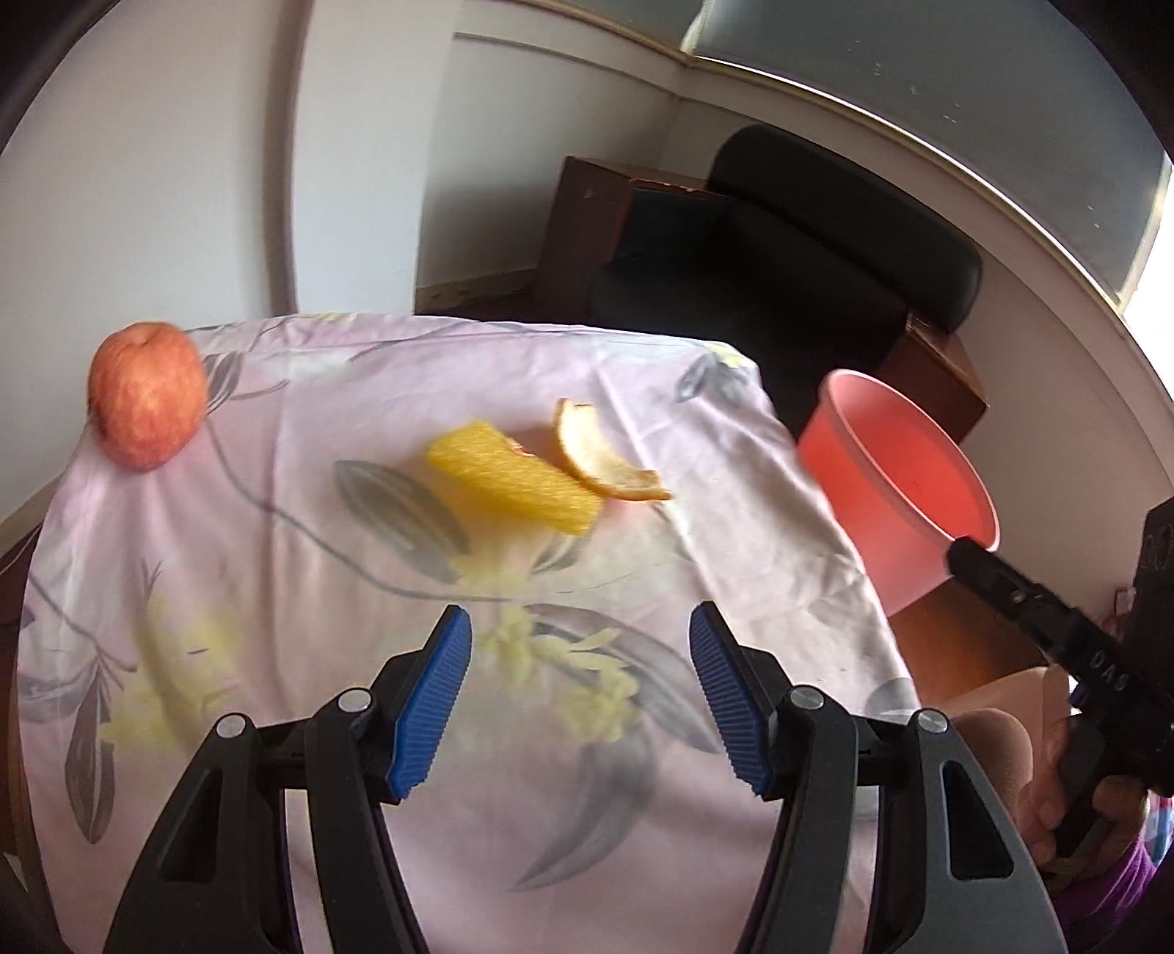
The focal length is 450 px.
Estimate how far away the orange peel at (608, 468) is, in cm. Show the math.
Real span: about 6.6 cm
Endpoints: (554, 411), (639, 501)
Apparent span = sqrt((639 - 554)^2 + (501 - 411)^2) = 124 px
Distance = focal length * real span / apparent span = 450 * 6.6 / 124 = 24.0 cm
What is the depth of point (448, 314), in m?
1.181
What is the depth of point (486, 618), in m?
0.184
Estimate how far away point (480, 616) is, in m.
0.184
